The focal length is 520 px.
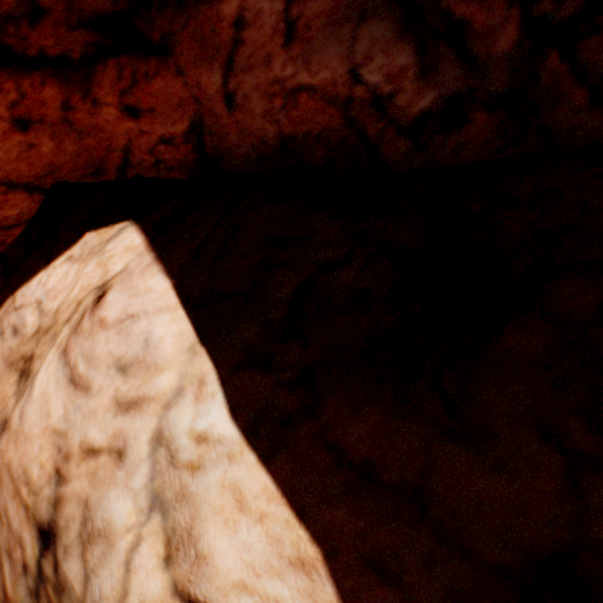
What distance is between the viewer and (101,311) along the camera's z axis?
15.2 ft

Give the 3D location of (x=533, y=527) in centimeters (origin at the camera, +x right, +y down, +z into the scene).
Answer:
(121, 114, 292)

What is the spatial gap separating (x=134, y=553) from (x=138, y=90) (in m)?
4.04

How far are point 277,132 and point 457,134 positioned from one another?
5.59ft

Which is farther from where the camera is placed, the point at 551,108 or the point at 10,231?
the point at 10,231

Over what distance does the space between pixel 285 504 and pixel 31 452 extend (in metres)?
2.56

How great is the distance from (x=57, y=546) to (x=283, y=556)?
2.00m

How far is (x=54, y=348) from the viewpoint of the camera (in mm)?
4962

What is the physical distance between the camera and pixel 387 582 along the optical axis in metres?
3.20

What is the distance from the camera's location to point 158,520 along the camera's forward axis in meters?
3.87

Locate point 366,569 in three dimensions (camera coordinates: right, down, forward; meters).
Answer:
(0.37, 1.49, 3.24)

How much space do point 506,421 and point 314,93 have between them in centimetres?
315

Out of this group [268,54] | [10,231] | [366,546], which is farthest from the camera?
[10,231]

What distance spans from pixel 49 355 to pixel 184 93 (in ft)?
9.23

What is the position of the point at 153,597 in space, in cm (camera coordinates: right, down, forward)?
(-98, 190, 376)

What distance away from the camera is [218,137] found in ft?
17.3

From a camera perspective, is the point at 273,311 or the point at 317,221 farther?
the point at 317,221

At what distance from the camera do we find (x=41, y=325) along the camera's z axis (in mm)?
5479

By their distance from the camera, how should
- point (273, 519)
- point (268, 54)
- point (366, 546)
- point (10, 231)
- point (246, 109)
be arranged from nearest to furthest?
point (366, 546), point (273, 519), point (268, 54), point (246, 109), point (10, 231)

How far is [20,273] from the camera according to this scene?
6.31 m

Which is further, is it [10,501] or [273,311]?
[10,501]

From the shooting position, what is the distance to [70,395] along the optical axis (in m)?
4.57

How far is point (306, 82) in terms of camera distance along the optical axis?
4.53 meters
